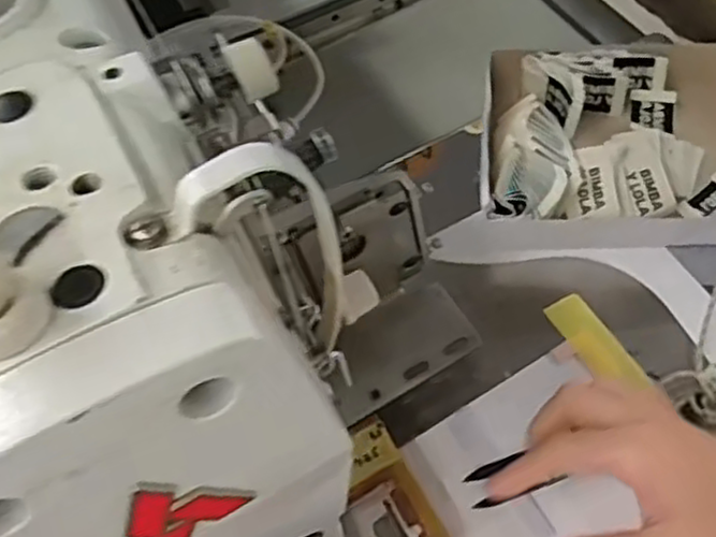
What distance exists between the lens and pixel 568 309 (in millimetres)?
451

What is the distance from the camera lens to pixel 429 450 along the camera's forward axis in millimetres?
426

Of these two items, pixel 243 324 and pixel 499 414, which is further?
pixel 499 414

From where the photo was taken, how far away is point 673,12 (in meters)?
0.576

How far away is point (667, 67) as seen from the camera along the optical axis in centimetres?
51.4

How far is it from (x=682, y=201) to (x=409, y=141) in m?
0.200

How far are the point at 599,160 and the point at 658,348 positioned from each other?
5.28 inches

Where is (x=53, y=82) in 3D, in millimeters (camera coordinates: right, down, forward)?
(-88, -56, 246)

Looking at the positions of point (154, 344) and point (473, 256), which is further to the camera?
point (473, 256)

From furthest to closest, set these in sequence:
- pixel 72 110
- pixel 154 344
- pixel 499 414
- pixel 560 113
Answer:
1. pixel 560 113
2. pixel 499 414
3. pixel 72 110
4. pixel 154 344

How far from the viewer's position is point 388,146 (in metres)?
0.553

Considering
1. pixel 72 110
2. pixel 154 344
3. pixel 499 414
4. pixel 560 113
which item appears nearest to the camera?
pixel 154 344

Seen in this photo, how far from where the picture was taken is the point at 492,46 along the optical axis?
1.977 ft

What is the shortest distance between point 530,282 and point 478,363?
6.1 cm

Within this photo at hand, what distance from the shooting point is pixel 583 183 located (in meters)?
0.480

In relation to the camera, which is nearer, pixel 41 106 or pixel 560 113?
pixel 41 106

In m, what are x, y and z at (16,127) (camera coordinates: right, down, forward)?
(-0.094, -0.041, 0.237)

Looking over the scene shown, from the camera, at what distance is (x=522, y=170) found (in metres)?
0.480

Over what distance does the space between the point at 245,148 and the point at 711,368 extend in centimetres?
30.3

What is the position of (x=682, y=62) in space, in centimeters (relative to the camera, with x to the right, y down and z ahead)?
(23.3, -14.9, 50.8)

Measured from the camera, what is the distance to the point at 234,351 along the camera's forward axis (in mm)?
194

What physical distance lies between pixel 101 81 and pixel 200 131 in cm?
3.4

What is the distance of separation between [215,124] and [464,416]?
23.5 centimetres
